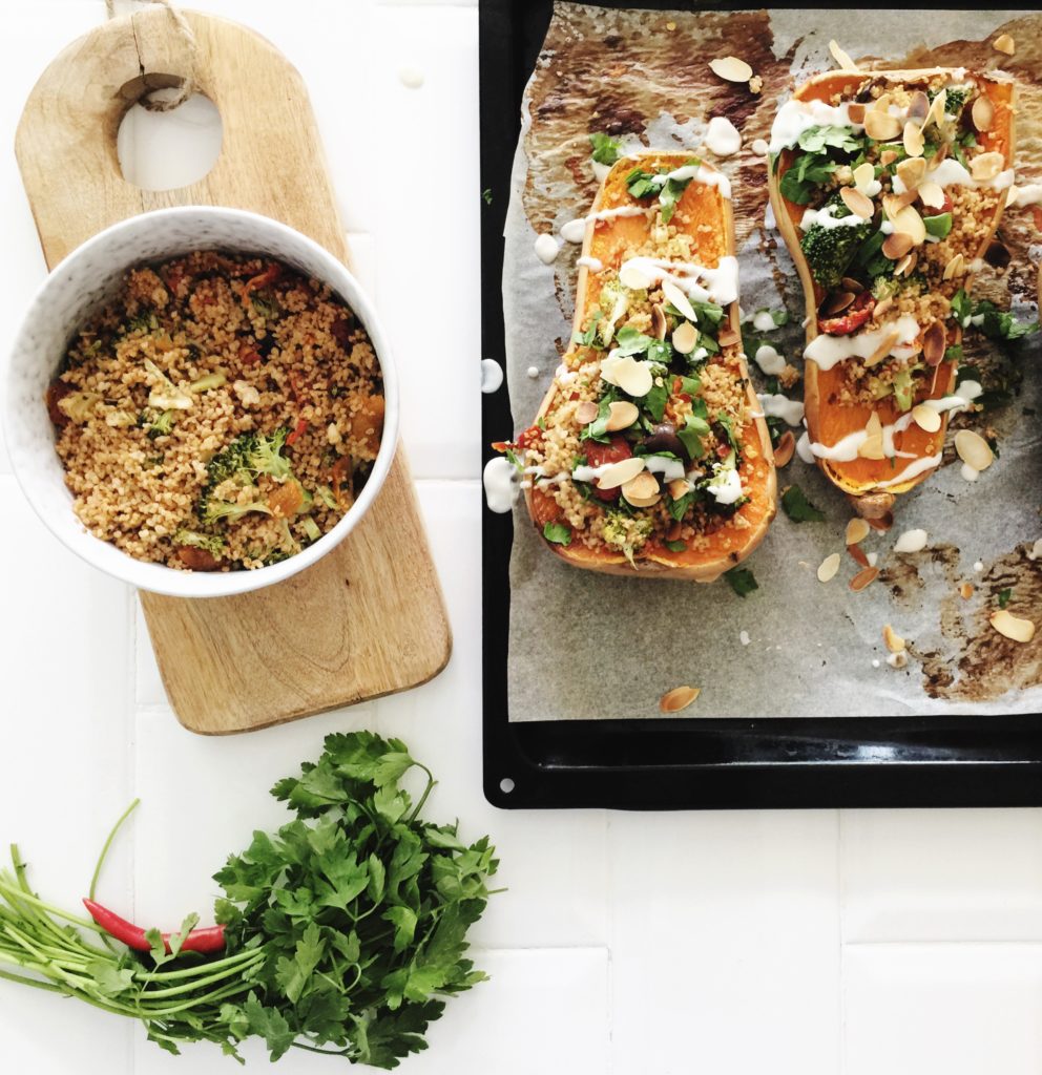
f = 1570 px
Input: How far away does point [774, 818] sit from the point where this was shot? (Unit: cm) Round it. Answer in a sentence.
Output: I'd say 75 centimeters.
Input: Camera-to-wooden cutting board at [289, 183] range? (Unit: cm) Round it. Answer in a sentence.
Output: Its depth is about 70 centimeters.
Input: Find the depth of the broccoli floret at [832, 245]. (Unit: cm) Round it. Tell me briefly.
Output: Somewhere near 69 centimeters.
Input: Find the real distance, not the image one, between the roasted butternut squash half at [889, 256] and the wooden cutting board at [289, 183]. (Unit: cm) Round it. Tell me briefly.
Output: approx 27 centimeters
